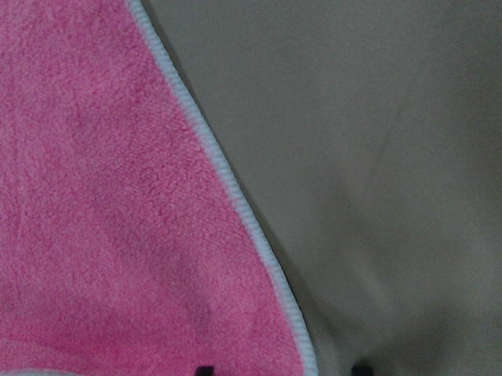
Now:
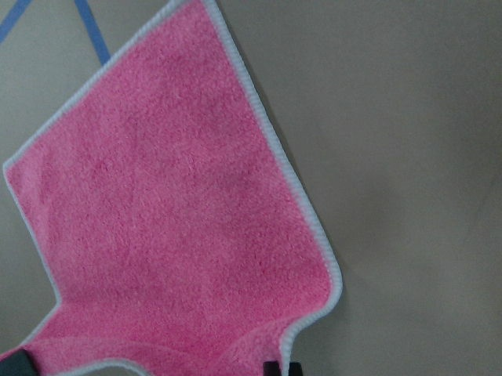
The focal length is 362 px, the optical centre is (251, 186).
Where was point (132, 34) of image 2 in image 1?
out of view
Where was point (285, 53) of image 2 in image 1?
out of view
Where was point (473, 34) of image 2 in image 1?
out of view
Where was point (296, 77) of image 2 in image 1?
out of view
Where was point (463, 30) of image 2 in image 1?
out of view
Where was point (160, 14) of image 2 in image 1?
out of view
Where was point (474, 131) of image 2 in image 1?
out of view
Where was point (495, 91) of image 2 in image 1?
out of view
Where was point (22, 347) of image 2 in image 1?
out of view
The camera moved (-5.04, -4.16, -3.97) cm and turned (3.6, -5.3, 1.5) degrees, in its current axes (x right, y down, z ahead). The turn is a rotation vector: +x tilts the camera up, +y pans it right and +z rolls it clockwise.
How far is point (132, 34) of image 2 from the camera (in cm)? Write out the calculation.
In image 1: out of view, so can't triangulate
Estimated depth ≈ 23.6 cm
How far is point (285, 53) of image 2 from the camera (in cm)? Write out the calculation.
In image 1: out of view, so can't triangulate
Estimated depth ≈ 19.0 cm
